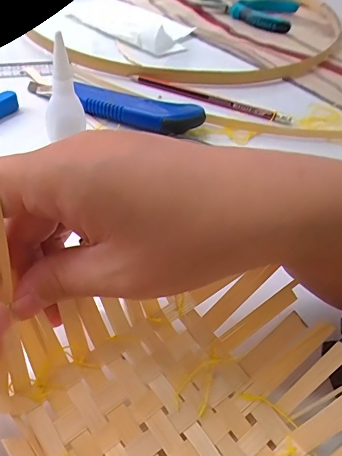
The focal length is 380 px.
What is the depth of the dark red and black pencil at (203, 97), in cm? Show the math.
Opposite edges: (135, 79), (292, 121)
Real size parallel to the image plane ≈ 16.2 cm
Size in pixels = sqrt((292 - 135)^2 + (121 - 79)^2) = 163 px
Depth = focal length * real size / size in pixels = 380 * 16.2 / 163 = 37.8 cm
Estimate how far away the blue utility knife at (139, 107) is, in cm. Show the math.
Opposite edges: (75, 93), (206, 117)
Real size parallel to the image plane ≈ 11.8 cm
Size in pixels = sqrt((206 - 75)^2 + (117 - 93)^2) = 133 px
Depth = focal length * real size / size in pixels = 380 * 11.8 / 133 = 33.7 cm
